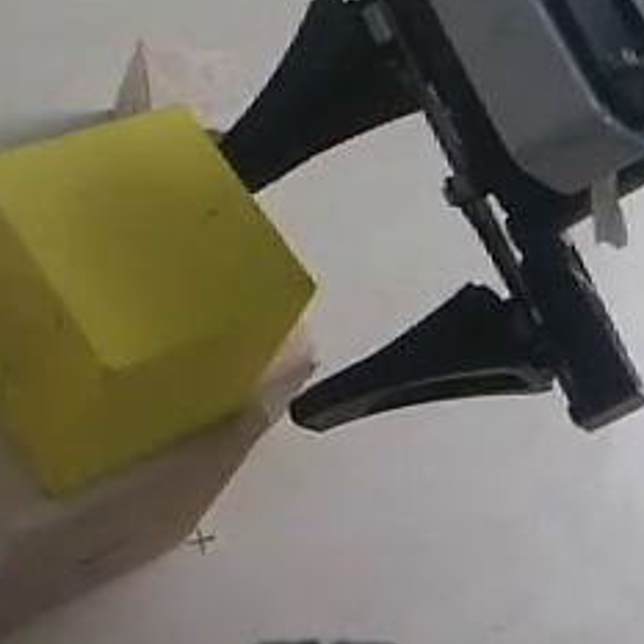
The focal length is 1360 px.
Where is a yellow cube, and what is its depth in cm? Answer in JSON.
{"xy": [122, 294], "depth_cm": 29.2}
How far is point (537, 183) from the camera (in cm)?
30.6
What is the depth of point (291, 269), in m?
0.313
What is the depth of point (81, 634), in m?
0.395
